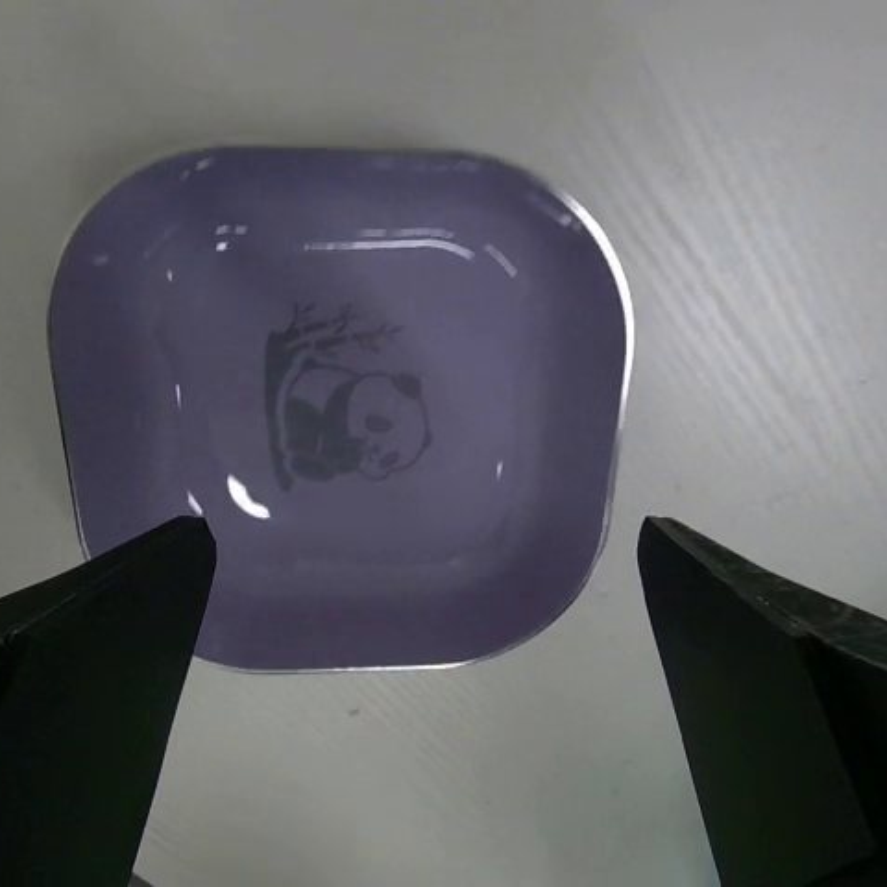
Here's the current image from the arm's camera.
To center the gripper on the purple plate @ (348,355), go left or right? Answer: left
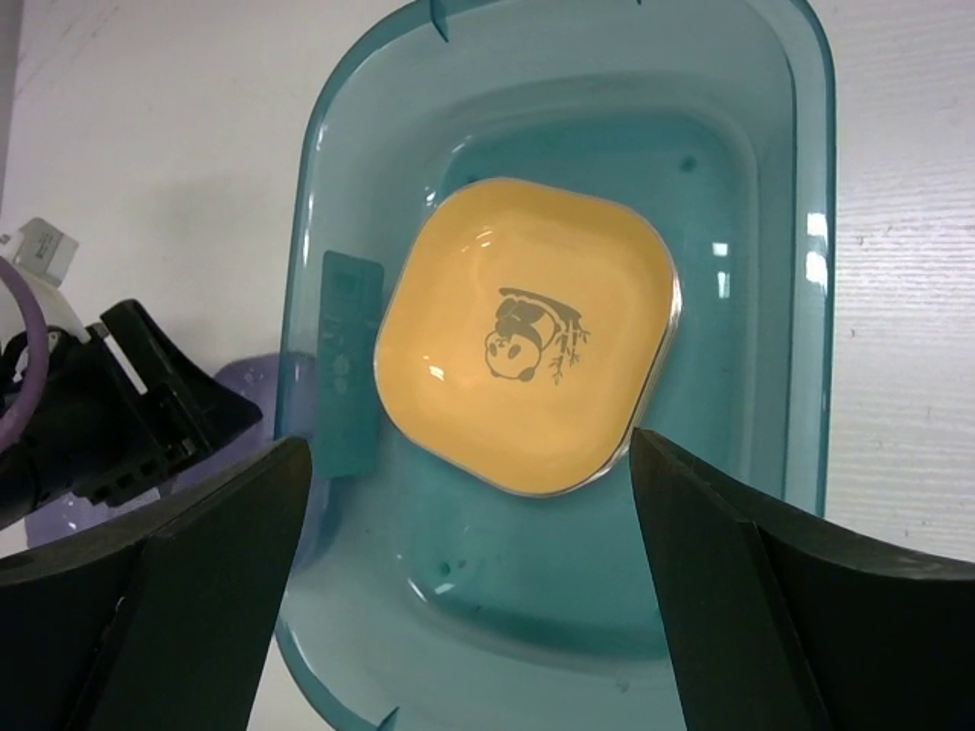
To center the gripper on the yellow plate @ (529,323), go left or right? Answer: right
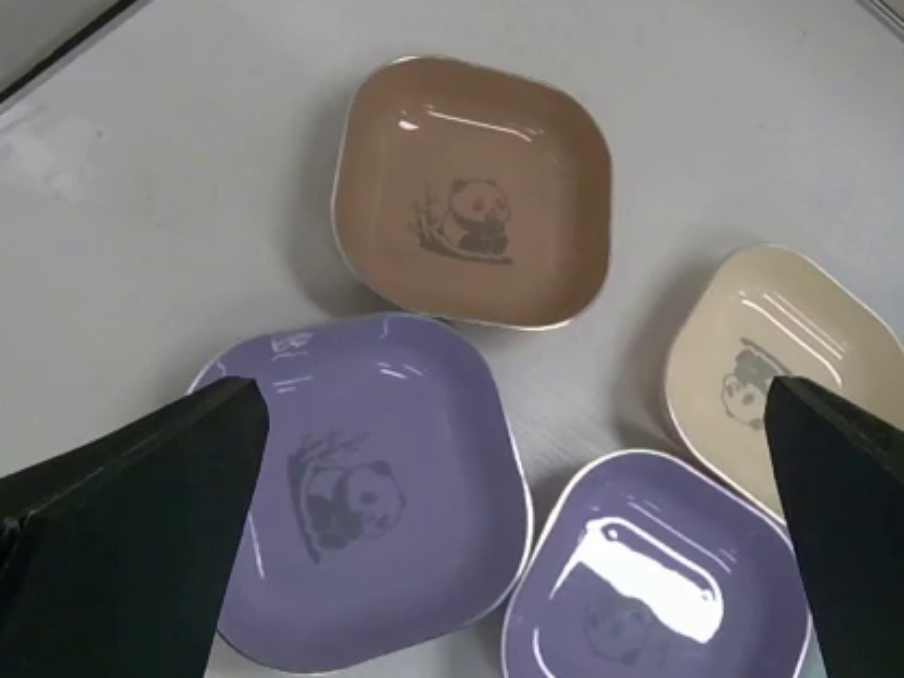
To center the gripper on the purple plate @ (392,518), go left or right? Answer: left
